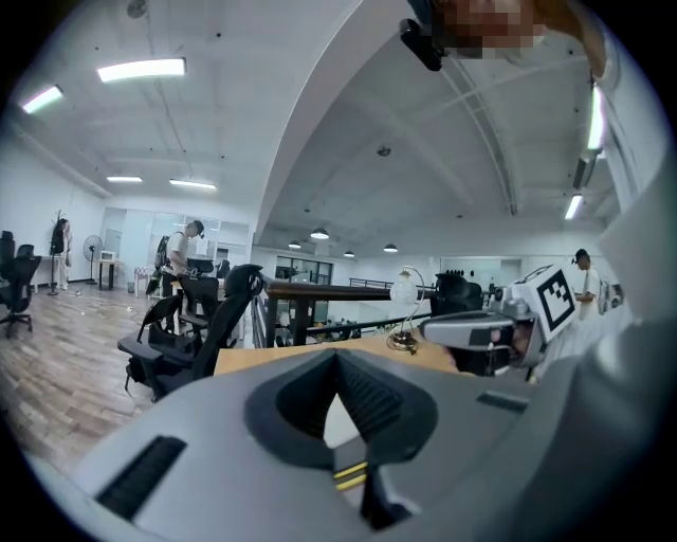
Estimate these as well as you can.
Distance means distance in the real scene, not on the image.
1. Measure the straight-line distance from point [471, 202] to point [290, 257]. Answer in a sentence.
In the real scene, point [471, 202] and point [290, 257] are separated by 21.8ft, point to point.
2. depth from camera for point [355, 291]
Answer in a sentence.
Along the camera's viewing axis, point [355, 291] is 2.9ft out.
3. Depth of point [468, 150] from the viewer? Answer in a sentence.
From the viewpoint of this photo, point [468, 150] is 6.4ft away.
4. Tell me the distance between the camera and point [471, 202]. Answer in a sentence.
The distance between the lens and point [471, 202] is 11.1ft.
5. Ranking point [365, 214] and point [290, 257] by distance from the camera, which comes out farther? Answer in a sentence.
As for point [365, 214] and point [290, 257], the farther away is point [290, 257].
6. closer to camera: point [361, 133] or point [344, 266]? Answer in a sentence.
Looking at point [361, 133] and point [344, 266], what sits nearer the lens is point [361, 133].
